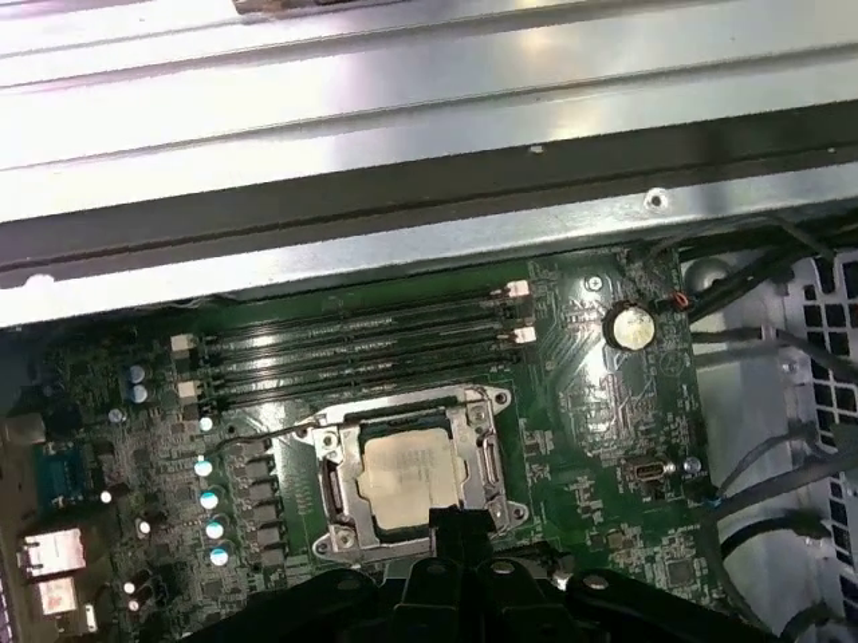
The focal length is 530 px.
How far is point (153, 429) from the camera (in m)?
0.244
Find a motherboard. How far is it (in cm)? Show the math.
Location: (248, 448)
Edge pixels: (36, 481), (701, 423)
Size in pixels = sqrt((701 - 36)**2 + (481 - 423)**2) = 668 px
Actual size ~ 30.5 cm
Distance = focal length * actual size / size in pixels = 530 * 30.5 / 668 = 24.2 cm
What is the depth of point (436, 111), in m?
0.270
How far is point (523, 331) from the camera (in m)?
0.233
